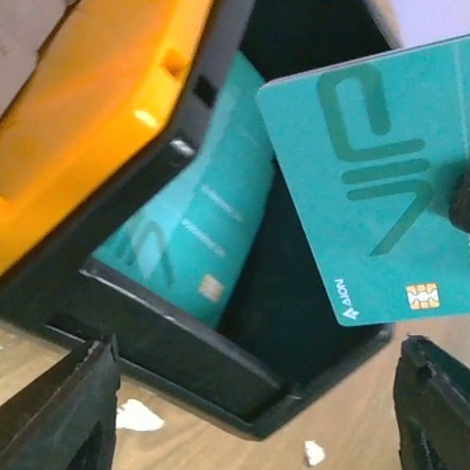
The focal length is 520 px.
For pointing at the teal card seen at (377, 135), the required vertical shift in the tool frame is up.
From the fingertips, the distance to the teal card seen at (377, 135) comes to 5.8 centimetres.
